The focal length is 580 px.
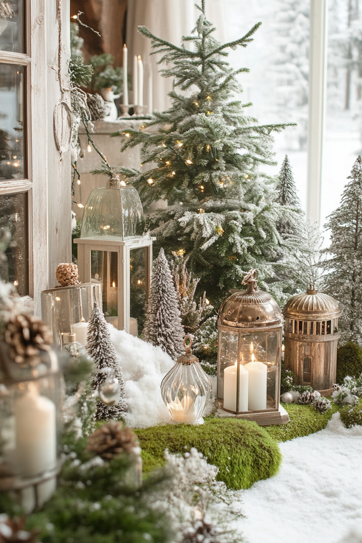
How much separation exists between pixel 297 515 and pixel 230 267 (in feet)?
3.81

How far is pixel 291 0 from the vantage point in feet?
10.9

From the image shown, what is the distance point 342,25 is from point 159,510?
3.02 metres

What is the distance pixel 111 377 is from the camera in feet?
4.43

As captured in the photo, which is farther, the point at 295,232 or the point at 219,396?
the point at 295,232

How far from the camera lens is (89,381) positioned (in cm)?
135

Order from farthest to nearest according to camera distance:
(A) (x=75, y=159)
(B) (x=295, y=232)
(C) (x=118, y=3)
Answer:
(C) (x=118, y=3)
(B) (x=295, y=232)
(A) (x=75, y=159)

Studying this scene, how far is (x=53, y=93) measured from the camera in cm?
189

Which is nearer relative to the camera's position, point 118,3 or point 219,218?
point 219,218

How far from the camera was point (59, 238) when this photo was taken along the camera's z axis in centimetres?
198

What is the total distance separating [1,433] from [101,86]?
8.48ft

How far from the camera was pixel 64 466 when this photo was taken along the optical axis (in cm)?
93

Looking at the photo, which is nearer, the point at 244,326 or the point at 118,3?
the point at 244,326

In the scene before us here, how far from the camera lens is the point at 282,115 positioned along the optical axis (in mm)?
3464

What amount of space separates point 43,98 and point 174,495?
4.06ft

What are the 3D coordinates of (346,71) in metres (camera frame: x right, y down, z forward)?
(0.93, -1.12, 3.24)

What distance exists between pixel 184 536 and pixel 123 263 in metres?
1.02

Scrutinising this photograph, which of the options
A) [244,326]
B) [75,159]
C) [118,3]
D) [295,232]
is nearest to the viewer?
[244,326]

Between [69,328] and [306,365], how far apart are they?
2.82ft

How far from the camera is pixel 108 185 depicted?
6.65 ft

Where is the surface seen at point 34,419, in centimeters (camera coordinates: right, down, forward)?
(-21, 22, 86)

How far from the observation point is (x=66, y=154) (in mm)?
2007

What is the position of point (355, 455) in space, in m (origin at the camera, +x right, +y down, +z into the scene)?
(0.51, 0.54, 1.73)
